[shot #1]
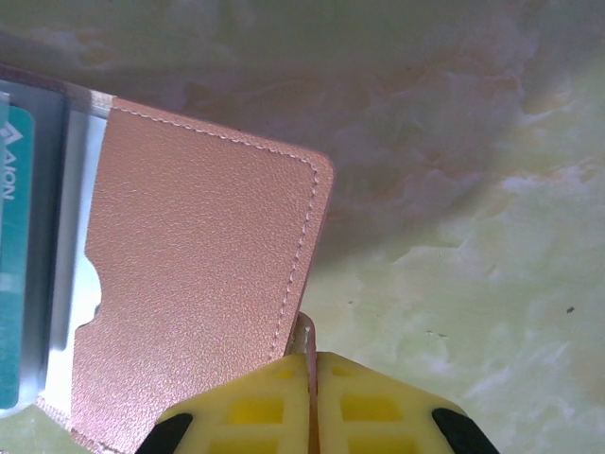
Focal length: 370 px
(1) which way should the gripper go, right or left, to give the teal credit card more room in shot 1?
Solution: right
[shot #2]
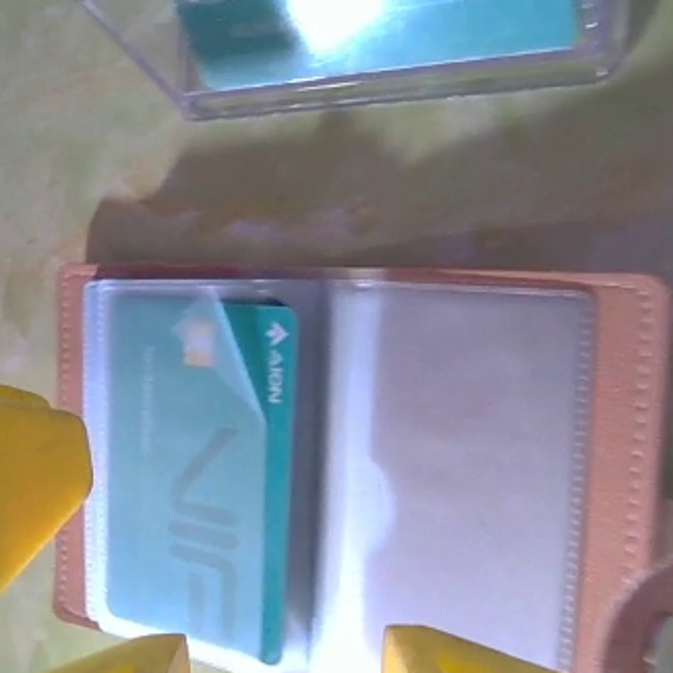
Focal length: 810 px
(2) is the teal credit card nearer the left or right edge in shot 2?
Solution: left
